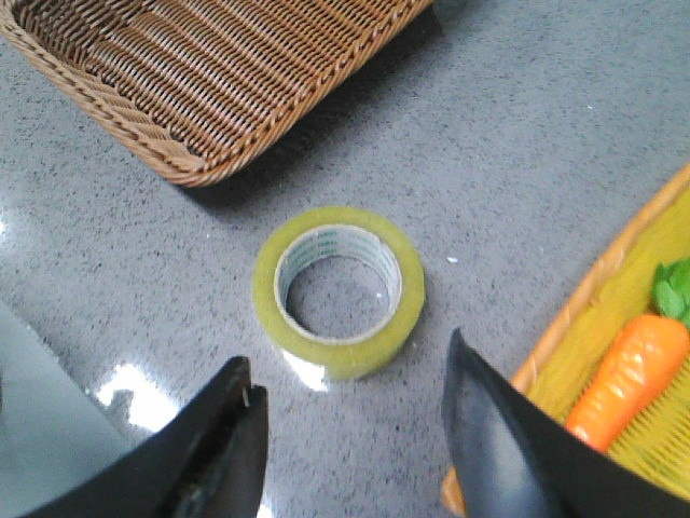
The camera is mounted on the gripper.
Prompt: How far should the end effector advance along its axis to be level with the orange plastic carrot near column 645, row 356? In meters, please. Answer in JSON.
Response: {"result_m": 0.184}

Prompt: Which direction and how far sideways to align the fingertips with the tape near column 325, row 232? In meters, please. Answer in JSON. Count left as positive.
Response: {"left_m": 0.016}

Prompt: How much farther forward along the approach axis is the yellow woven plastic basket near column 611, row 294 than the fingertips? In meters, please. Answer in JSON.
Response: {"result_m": 0.210}

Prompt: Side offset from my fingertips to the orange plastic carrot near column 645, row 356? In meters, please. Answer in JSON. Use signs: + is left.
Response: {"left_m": -0.180}

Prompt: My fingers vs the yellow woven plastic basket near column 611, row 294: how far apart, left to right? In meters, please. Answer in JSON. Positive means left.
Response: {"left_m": -0.166}

